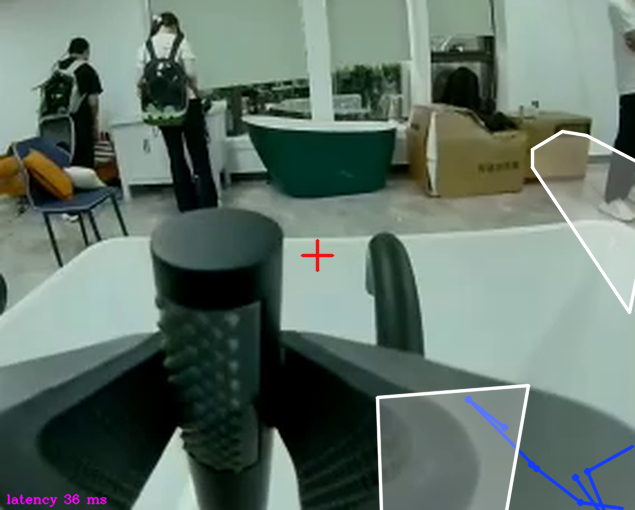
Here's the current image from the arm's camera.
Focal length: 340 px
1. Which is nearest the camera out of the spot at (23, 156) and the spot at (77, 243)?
the spot at (23, 156)
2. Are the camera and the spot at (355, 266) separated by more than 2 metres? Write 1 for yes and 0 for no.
0
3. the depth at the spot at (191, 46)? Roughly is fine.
roughly 2.6 metres
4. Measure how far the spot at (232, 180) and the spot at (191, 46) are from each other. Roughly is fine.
roughly 1.4 metres
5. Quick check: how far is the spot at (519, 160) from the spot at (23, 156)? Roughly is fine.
roughly 3.3 metres
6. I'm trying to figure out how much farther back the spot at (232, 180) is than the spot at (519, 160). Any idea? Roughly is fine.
roughly 0.8 metres
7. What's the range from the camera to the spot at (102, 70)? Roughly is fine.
roughly 2.5 metres
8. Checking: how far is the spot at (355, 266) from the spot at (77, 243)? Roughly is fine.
roughly 2.1 metres
